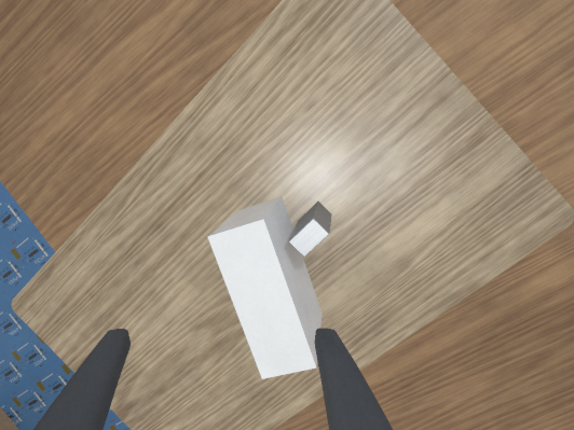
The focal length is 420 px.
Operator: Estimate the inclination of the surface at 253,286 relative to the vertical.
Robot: 90 deg
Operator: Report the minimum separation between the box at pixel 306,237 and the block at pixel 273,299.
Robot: 0.9 cm
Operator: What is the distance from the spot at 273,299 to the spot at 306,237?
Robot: 6.9 cm
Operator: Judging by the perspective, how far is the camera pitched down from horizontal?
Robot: 76 deg
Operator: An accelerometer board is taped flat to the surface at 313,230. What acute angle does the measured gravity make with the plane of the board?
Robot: 89 deg
